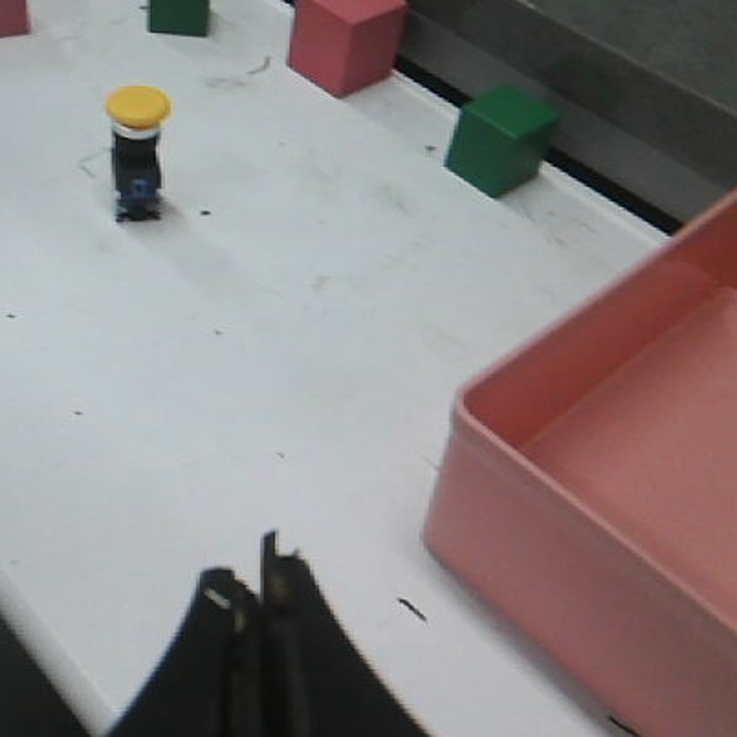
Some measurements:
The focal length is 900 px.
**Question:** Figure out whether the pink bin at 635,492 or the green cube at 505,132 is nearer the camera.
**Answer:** The pink bin

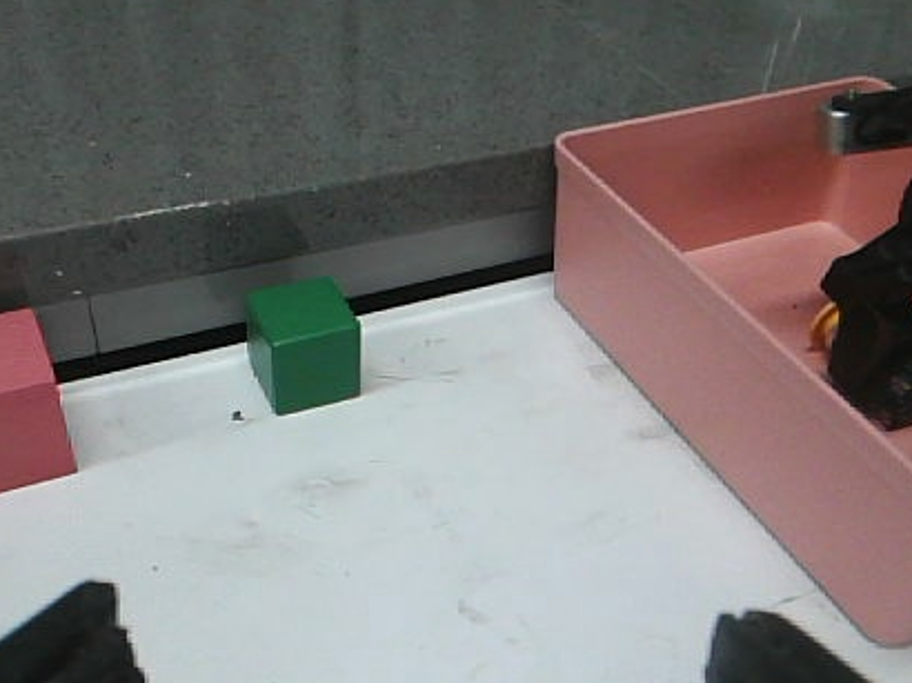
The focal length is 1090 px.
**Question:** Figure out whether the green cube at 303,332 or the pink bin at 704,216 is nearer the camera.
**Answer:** The green cube

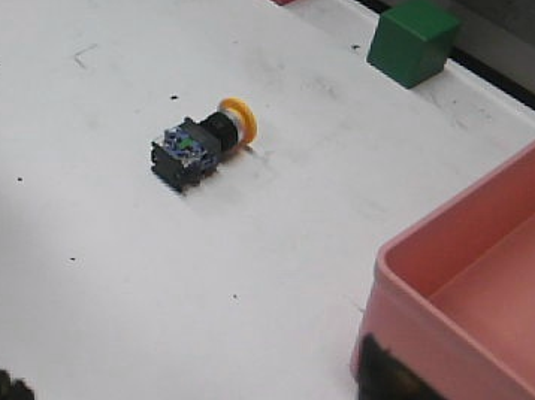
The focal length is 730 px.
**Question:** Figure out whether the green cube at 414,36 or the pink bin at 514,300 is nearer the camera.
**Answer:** The pink bin

